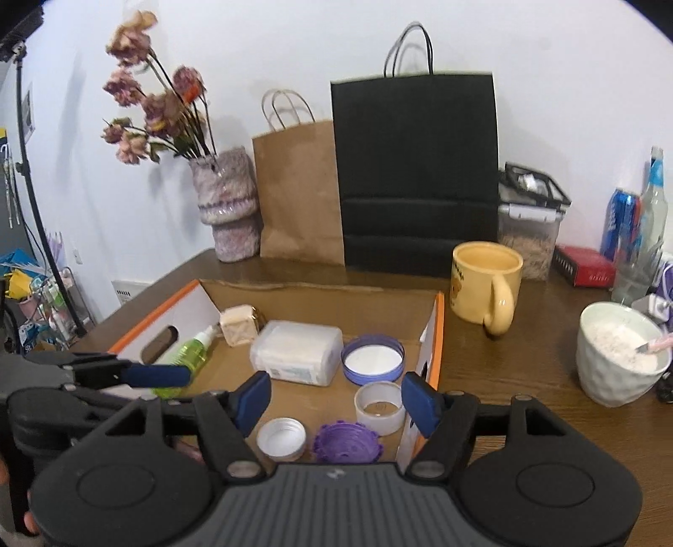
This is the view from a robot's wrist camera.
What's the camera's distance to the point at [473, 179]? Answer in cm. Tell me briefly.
Looking through the camera, the point at [473, 179] is about 39.9 centimetres away.
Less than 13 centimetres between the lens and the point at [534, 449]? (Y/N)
Y
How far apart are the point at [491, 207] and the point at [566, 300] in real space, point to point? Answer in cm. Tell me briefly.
distance from the point at [491, 207] to the point at [566, 300] is roughly 18.6 centimetres
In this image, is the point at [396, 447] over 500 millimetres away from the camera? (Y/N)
N
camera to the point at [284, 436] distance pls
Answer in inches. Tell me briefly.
The point at [284, 436] lies at roughly 9.9 inches from the camera.
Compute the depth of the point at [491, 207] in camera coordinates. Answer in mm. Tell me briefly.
Along the camera's viewing axis, the point at [491, 207] is 408 millimetres out.
